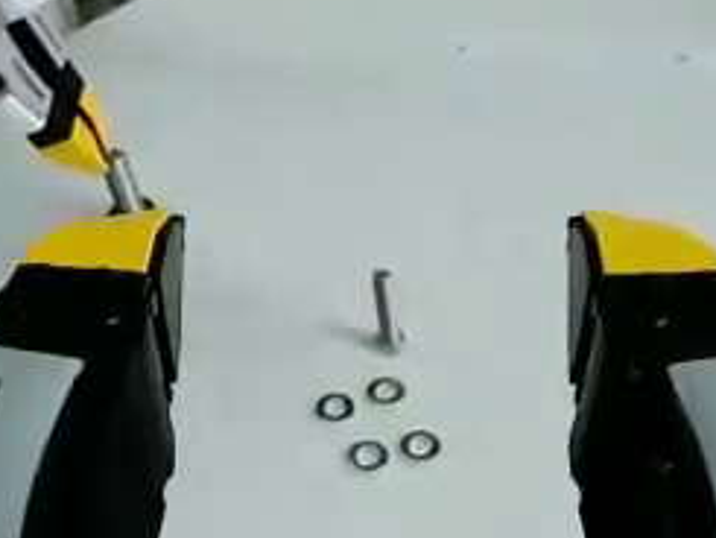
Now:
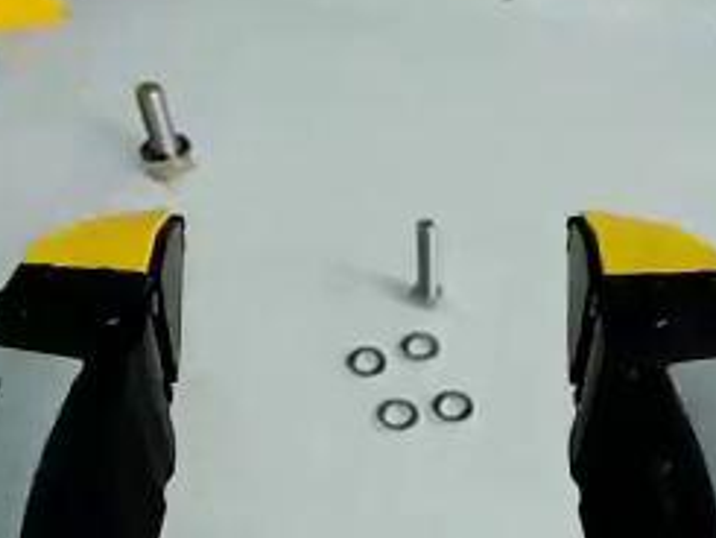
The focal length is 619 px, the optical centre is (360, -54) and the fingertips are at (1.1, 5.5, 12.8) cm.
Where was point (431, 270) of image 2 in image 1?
[391, 318]
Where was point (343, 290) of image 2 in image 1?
[311, 340]
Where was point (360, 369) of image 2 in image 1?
[330, 415]
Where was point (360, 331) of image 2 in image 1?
[328, 379]
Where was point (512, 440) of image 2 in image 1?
[481, 474]
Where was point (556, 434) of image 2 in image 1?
[555, 436]
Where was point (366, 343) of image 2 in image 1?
[334, 390]
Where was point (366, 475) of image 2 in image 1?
[339, 511]
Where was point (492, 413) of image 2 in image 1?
[459, 450]
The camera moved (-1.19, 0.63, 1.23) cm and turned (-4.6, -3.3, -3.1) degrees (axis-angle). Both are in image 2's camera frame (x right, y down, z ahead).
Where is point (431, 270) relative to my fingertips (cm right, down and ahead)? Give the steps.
Same point in image 1: (391, 318)
Lens distortion: too large to triangulate
Depth ≈ 27.3 cm
Right of the camera ≈ 3.4 cm
Down from the camera ≈ 15.9 cm
From the fingertips = (right, down, depth) - fingertips = (3.4, 15.9, 27.3) - (1.1, 5.5, 12.8) = (2.3, 10.4, 14.5) cm
Between the fingers? no
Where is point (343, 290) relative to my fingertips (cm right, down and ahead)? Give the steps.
Same point in image 1: (311, 340)
Lens distortion: too large to triangulate
Depth ≈ 29.2 cm
Right of the camera ≈ -0.9 cm
Down from the camera ≈ 18.3 cm
From the fingertips = (right, down, depth) - fingertips = (-0.9, 18.3, 29.2) - (1.1, 5.5, 12.8) = (-2.0, 12.8, 16.4) cm
Between the fingers? no
